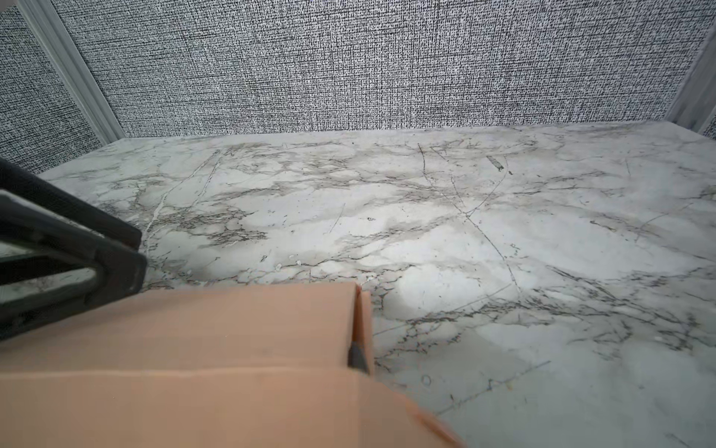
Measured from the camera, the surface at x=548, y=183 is 30cm away.
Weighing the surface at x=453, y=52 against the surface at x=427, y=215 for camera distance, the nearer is the surface at x=427, y=215.
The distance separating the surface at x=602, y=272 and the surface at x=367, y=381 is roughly 23cm.
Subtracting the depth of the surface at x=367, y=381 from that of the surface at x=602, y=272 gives 13cm.
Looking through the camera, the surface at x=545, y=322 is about 17cm away.
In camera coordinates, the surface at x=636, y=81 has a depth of 39cm.
